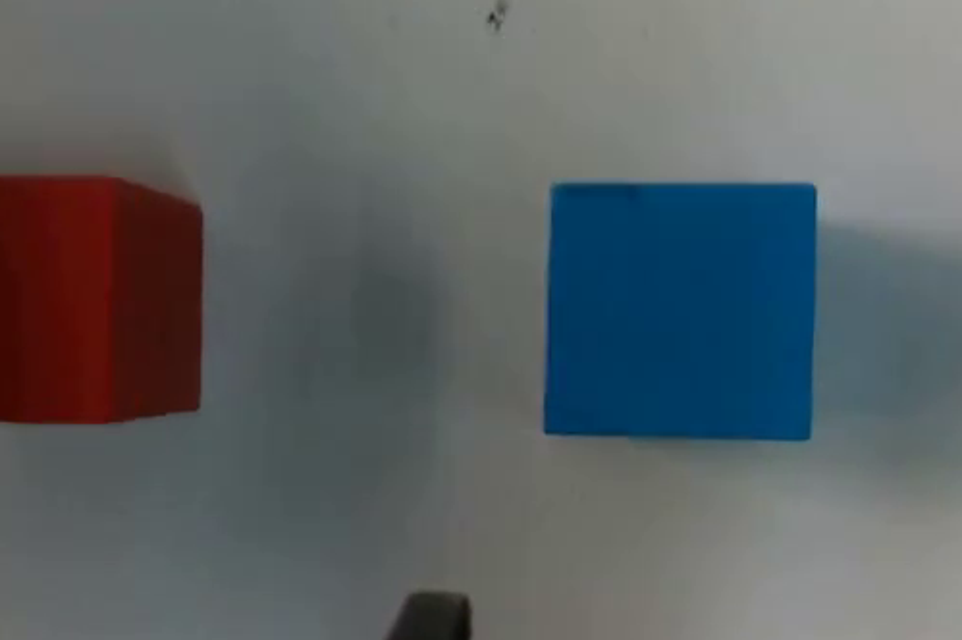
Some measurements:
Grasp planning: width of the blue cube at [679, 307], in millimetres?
Approximately 49 millimetres.
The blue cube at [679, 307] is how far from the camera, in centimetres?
Around 22.0 centimetres.
